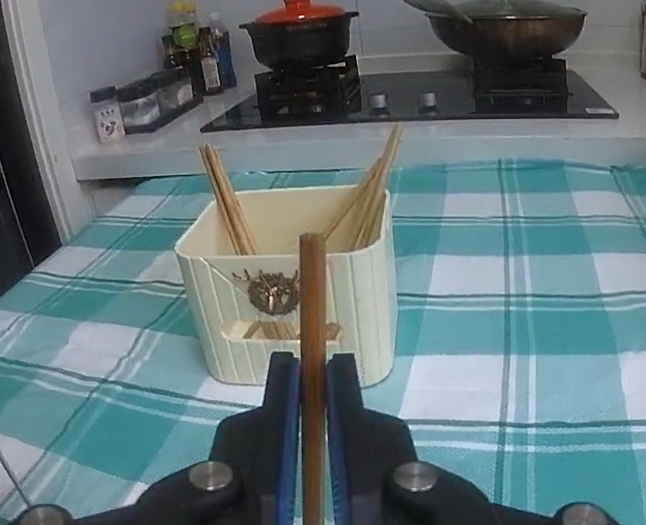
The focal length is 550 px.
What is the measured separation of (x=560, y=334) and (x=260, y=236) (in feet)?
0.95

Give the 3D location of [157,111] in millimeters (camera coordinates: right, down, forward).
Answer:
(-350, -315, 1085)

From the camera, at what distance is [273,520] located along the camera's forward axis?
0.238 ft

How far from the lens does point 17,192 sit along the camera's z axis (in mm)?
972

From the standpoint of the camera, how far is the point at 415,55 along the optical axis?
128.5 cm

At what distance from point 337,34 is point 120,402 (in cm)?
84.6

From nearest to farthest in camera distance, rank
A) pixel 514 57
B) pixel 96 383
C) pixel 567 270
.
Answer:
1. pixel 96 383
2. pixel 567 270
3. pixel 514 57

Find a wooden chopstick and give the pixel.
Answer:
(310, 319)

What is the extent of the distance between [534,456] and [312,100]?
2.801 feet

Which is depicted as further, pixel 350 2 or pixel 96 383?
pixel 350 2

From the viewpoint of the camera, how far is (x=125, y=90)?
1.02 metres

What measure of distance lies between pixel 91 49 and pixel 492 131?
31.84 inches

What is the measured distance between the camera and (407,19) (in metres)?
1.25

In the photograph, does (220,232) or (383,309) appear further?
(220,232)

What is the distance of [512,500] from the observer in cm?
31.6

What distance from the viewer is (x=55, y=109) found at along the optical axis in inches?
36.12

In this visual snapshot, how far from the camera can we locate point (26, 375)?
1.588 feet

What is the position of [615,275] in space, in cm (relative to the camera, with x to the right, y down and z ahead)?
(30.4, 1.8, 51.2)
